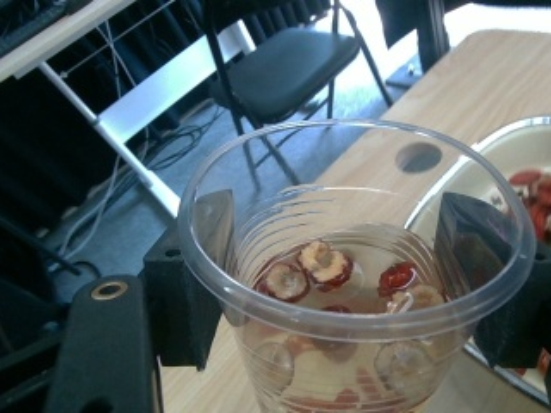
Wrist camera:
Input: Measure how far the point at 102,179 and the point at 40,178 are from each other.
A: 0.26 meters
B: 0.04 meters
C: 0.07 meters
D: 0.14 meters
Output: A
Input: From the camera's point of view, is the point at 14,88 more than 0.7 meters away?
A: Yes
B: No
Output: A
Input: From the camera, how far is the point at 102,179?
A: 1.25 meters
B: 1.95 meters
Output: B
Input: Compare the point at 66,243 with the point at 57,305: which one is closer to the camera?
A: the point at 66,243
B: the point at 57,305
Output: B
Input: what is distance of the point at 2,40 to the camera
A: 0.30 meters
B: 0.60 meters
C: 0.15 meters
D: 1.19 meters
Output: D
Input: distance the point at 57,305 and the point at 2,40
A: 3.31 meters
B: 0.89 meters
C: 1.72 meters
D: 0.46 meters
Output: B
